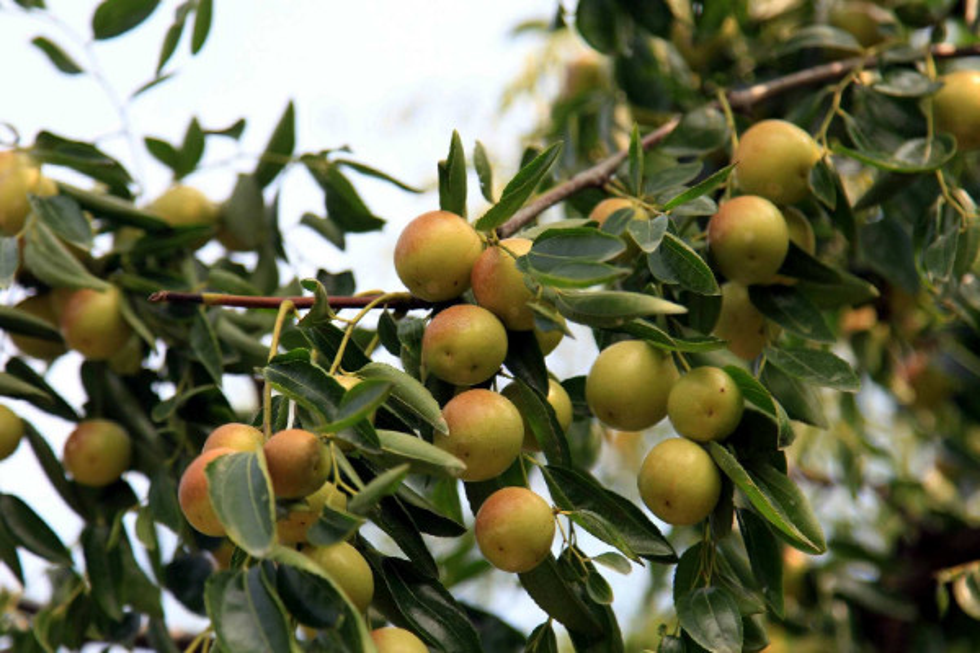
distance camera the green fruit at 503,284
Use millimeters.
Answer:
The estimated depth of the green fruit at 503,284 from the camera is 528mm.
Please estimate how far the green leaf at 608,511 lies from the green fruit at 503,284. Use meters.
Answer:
The vector from the green leaf at 608,511 to the green fruit at 503,284 has a length of 0.079m.
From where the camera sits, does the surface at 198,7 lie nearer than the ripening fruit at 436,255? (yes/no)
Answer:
No.
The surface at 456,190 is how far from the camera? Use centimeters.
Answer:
In this image, the depth of the surface at 456,190 is roughly 55.1cm.
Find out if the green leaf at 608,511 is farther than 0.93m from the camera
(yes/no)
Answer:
No.
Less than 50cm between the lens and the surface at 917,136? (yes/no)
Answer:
No.
